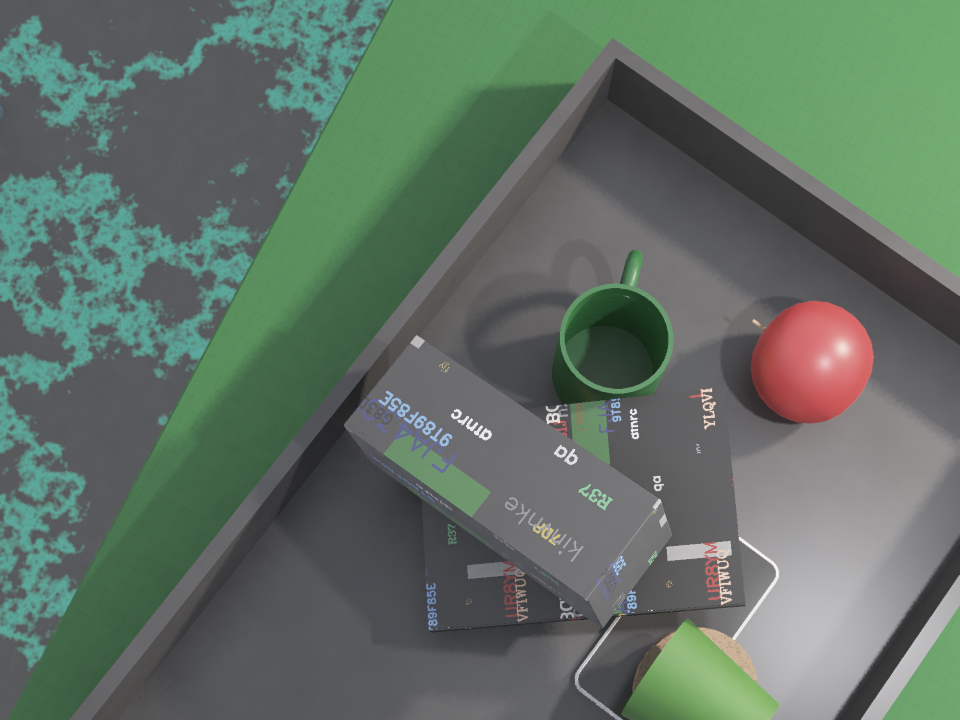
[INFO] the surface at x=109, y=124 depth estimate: 214.4 cm
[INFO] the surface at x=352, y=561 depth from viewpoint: 116.3 cm
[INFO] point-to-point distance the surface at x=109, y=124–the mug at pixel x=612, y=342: 112.9 cm
